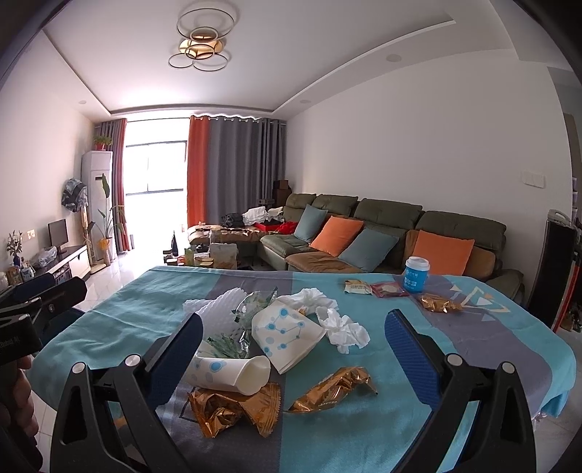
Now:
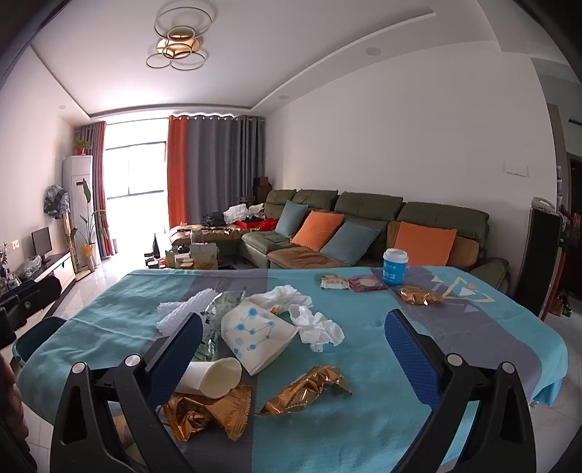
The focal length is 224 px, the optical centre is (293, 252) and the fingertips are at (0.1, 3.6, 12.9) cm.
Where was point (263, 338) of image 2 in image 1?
[293, 338]
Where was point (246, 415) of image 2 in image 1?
[277, 412]
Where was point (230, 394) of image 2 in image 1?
[261, 392]
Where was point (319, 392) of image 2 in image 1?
[349, 391]
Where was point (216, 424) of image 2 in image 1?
[248, 421]
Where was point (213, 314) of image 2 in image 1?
[243, 312]
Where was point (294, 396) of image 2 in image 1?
[325, 394]
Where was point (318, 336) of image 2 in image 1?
[345, 338]
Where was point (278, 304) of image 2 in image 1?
[304, 306]
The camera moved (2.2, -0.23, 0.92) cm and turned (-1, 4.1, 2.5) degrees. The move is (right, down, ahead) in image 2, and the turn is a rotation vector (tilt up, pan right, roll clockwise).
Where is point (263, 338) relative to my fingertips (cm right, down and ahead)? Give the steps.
Match in image 1: (293, 338)
Lens distortion: too large to triangulate
Depth by eye ~ 25.4 cm
Right of the camera ~ -3.6 cm
Down from the camera ~ 10.3 cm
Offset = (right, down, depth) - fingertips = (-3.6, 10.3, 25.4) - (0.1, 3.6, 12.9) = (-3.7, 6.7, 12.5) cm
Between the fingers? no
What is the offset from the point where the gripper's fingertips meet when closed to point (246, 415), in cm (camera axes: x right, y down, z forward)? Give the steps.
Match in image 1: (277, 412)
Lens distortion: too large to triangulate
Depth by eye ~ 16.6 cm
Right of the camera ~ -4.4 cm
Down from the camera ~ 15.3 cm
Offset = (right, down, depth) - fingertips = (-4.4, 15.3, 16.6) - (0.1, 3.6, 12.9) = (-4.5, 11.7, 3.7) cm
Between the fingers? no
